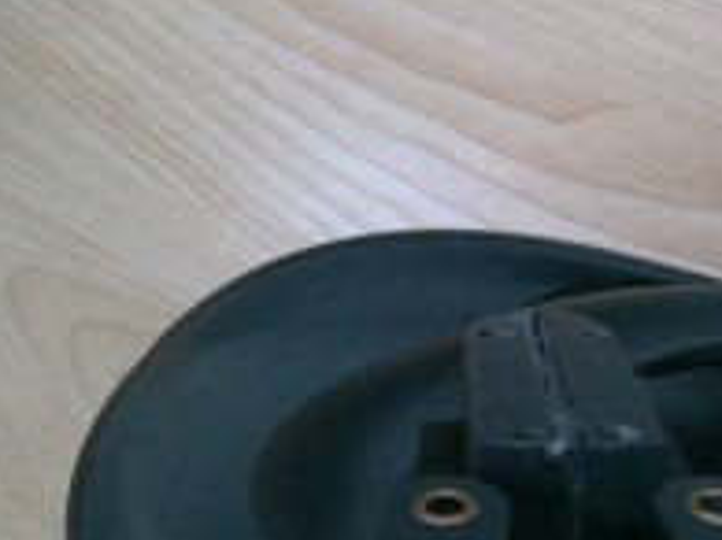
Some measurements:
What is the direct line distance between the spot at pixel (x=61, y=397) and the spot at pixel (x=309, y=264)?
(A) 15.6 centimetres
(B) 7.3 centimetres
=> (B)
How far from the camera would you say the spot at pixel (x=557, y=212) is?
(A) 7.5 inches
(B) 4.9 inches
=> (A)
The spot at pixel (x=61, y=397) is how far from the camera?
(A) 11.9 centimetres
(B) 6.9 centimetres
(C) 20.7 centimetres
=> (C)
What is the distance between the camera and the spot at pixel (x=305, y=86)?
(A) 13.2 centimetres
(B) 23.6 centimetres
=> (B)
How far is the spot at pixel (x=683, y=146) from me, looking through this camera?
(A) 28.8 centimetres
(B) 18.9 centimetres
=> (B)
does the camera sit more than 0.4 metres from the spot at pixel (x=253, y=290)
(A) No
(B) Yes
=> (A)
